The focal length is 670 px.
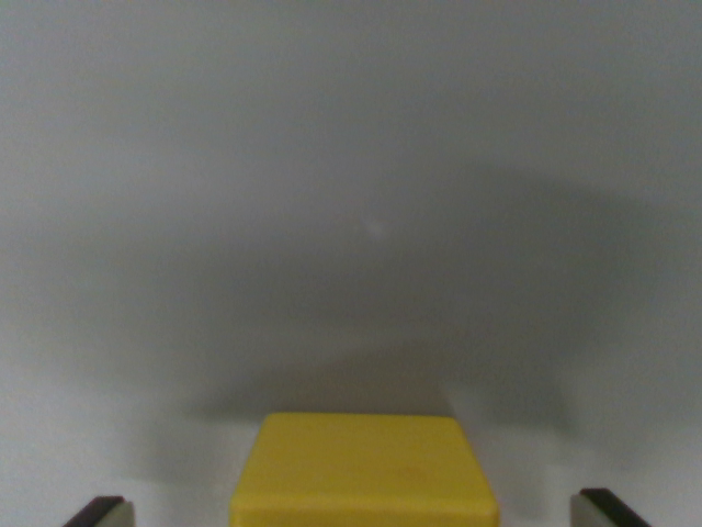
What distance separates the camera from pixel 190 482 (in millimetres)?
156

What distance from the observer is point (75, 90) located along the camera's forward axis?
146mm

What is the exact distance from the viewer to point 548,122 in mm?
148

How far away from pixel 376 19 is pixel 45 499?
13.1 centimetres

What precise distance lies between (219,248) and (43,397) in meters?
0.053

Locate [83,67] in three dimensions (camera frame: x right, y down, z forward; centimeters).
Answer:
(-5.9, -4.4, 14.6)

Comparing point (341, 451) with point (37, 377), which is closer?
point (341, 451)

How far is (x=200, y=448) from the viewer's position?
15.5cm

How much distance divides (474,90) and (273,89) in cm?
4.4

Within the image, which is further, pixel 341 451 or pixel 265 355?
pixel 265 355

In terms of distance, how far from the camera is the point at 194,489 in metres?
0.156

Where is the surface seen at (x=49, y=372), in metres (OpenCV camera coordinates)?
(-0.069, 0.023, 0.153)

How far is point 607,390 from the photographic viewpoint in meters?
0.155

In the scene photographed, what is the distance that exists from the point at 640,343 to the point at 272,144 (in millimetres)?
94

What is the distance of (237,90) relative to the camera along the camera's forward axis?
0.147m

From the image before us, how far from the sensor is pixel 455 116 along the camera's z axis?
148 mm

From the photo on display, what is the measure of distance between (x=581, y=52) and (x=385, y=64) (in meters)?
0.043

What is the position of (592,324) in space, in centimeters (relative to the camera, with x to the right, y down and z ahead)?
(5.4, 1.2, 15.3)

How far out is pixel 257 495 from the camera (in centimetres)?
11.0

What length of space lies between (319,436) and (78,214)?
7.2cm
